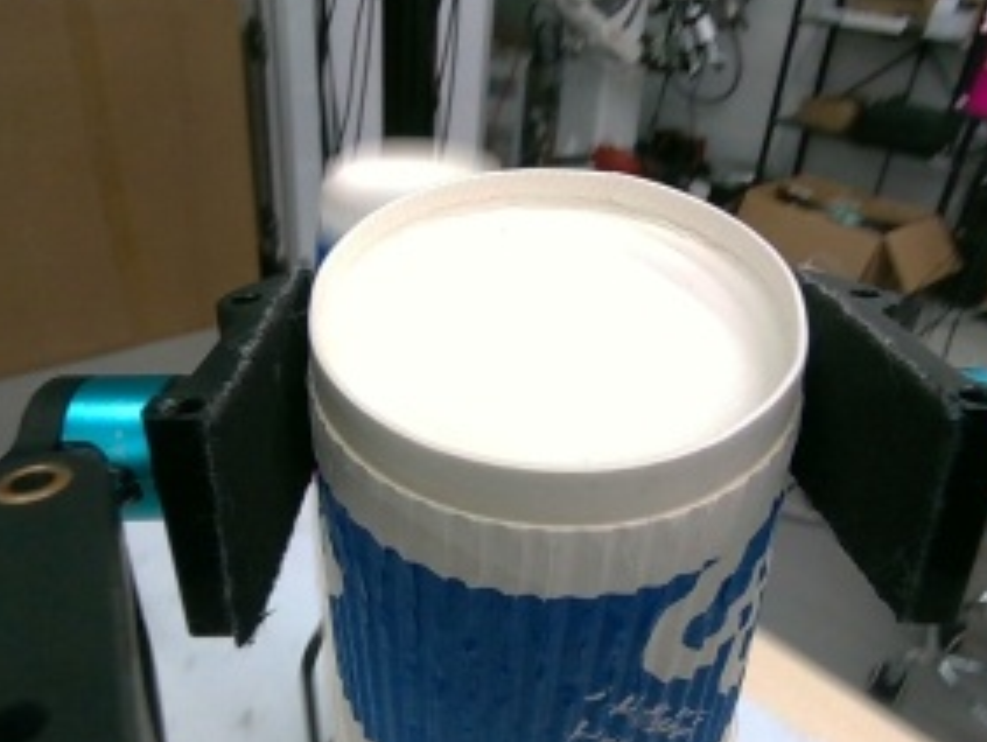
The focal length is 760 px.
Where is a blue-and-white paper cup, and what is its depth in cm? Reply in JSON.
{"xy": [561, 316], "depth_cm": 9.3}
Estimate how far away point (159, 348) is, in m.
2.158
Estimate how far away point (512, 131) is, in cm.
322.5
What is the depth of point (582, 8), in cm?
275.6
